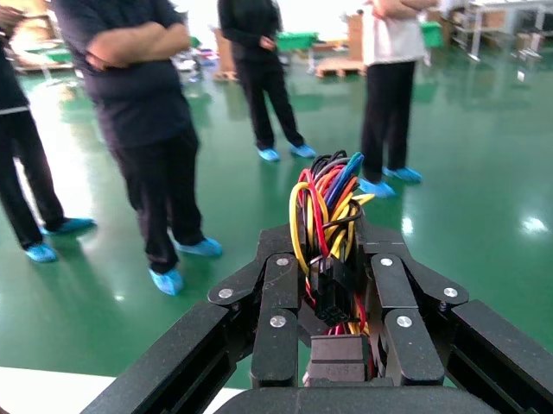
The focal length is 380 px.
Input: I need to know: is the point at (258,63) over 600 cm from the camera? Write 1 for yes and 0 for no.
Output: 0
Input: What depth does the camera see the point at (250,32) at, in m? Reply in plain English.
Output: In this image, the depth of the point at (250,32) is roughly 2.778 m.
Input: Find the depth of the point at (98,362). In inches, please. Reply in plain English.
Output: Looking through the camera, the point at (98,362) is about 62.9 in away.
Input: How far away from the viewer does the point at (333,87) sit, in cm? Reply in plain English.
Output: From the lens, the point at (333,87) is about 542.8 cm away.
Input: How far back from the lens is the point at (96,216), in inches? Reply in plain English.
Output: From the viewpoint of this photo, the point at (96,216) is 105.7 in away.
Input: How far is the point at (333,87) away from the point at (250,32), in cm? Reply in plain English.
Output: A straight line from the point at (333,87) to the point at (250,32) would be 287.3 cm long.
